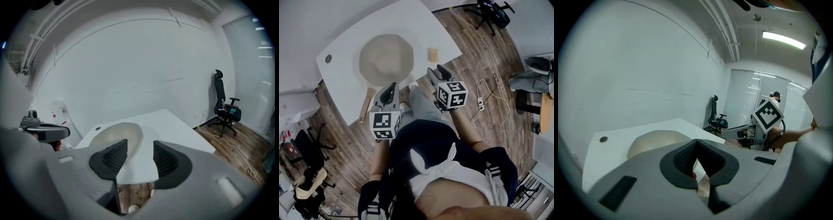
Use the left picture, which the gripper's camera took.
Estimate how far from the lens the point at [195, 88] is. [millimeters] 892 millimeters
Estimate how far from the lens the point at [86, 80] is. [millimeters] 772 millimeters
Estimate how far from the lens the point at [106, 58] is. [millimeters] 717 millimeters
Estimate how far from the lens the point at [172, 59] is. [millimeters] 760 millimeters
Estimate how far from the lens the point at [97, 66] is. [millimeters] 739 millimeters
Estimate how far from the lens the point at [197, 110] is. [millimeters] 1004 millimeters
